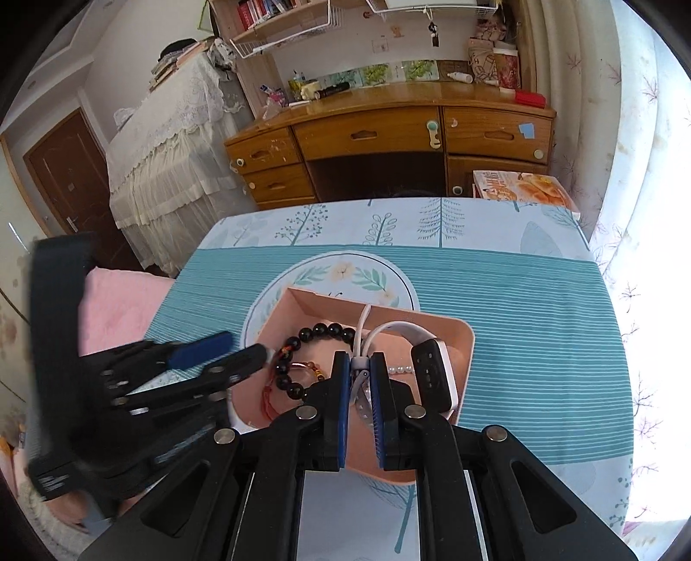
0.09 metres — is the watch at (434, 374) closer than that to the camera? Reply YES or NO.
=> NO
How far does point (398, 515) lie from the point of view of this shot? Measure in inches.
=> Maybe 5.8 inches.
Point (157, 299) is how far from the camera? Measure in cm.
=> Its depth is about 61.5 centimetres.
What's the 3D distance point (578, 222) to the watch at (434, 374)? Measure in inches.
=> I get 13.8 inches.
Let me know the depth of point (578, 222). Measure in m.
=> It's roughly 0.272 metres from the lens.
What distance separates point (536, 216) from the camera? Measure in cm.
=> 29.7 centimetres.
